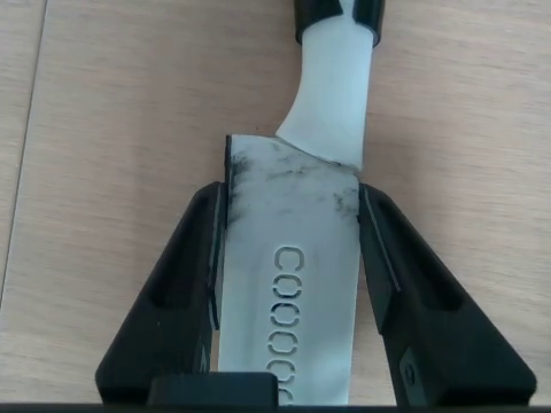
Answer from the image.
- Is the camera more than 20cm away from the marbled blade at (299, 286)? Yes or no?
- No.
